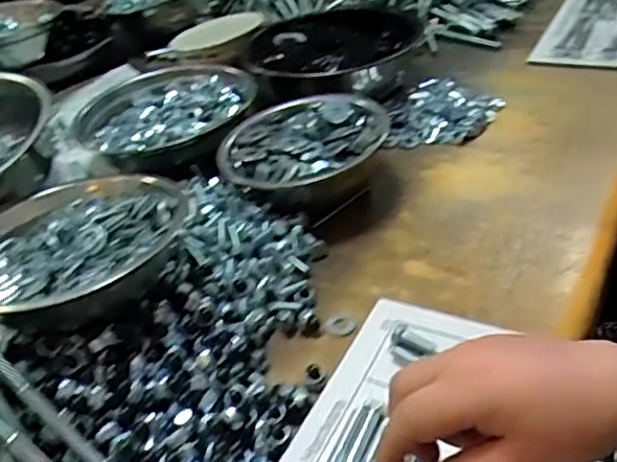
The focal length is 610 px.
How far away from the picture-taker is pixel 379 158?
27.09 inches

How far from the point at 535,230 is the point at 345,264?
177 mm

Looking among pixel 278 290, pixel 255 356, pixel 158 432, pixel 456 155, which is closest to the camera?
pixel 158 432

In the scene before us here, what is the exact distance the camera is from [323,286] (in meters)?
0.54

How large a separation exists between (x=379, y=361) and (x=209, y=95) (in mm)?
489

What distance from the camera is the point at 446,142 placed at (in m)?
0.71

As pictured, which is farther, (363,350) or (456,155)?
(456,155)

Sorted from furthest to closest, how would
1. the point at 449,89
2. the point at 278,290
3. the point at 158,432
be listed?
the point at 449,89 > the point at 278,290 > the point at 158,432

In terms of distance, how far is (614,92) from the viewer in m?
0.77

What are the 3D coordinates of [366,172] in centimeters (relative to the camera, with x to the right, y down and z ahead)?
(6.3, -6.3, 65.9)

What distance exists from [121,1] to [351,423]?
102.9cm

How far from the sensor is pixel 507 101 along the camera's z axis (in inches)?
30.41

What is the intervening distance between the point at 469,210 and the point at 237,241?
23.1 centimetres

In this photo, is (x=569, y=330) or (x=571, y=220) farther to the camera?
(x=571, y=220)

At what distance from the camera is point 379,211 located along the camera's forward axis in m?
0.62

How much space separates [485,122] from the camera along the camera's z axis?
725 millimetres

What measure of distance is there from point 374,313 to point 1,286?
27.4 cm

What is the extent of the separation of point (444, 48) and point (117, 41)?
0.54m

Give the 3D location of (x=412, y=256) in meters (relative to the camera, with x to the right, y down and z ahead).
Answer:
(0.095, 0.023, 0.556)

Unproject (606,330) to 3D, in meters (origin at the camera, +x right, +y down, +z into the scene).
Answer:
(0.138, 0.046, 0.283)

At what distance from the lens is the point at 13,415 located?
38.1 cm

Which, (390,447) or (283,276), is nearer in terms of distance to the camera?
(390,447)

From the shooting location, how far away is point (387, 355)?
1.433 feet
